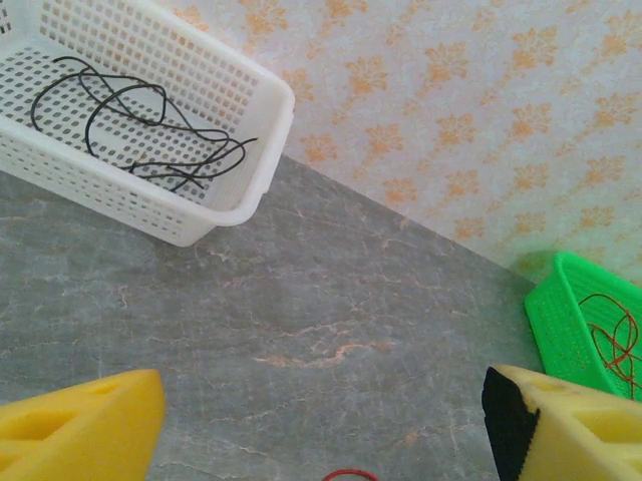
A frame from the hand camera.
(1) am i right that the surface at x=169, y=423 is further from camera than the white basket @ x=251, y=130
Solution: No
(2) Is the surface at x=567, y=18 less than 240 millimetres away from where the picture was taken?
Solution: No
(3) please estimate depth for the surface at x=314, y=229
Give it in mm.
Solution: Approximately 521 millimetres
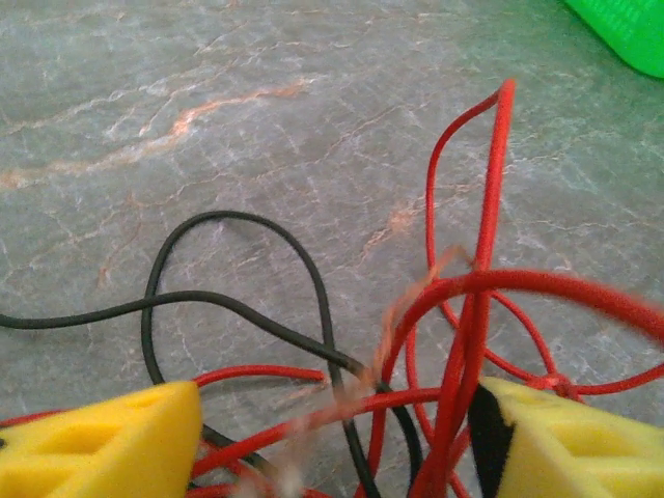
(4) am i right that the table @ x=208, y=105 is further from camera than the surface at x=298, y=418
Solution: Yes
(5) Is the surface at x=73, y=301 less than 60 millimetres away from where the picture was taken?
Solution: No
(6) please estimate depth for the surface at x=208, y=49
Give it in mm.
Solution: Approximately 231 millimetres
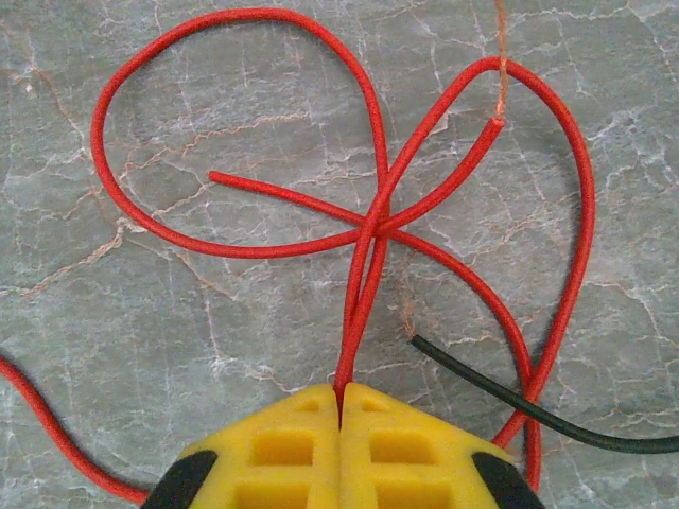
(7) Is the surface at x=377, y=385 less than 85 millimetres away from where the picture was taken?
Solution: No
(8) please estimate depth for the surface at x=93, y=189
Give it in mm.
Solution: Approximately 134 millimetres
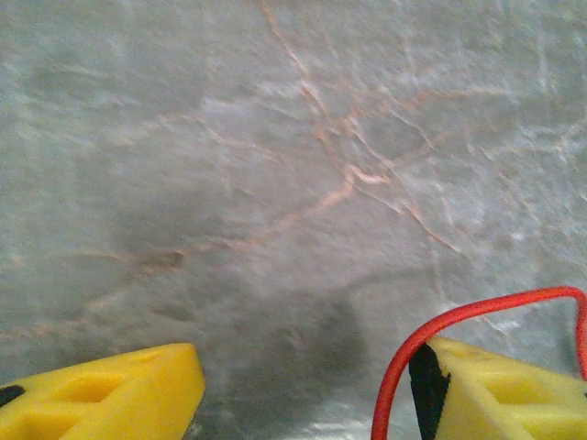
(9) Is the surface at x=498, y=179 less than 200 millimetres away from where the picture was taken?
Solution: Yes
(10) please estimate depth for the surface at x=560, y=89
Give it in mm.
Solution: Approximately 134 millimetres
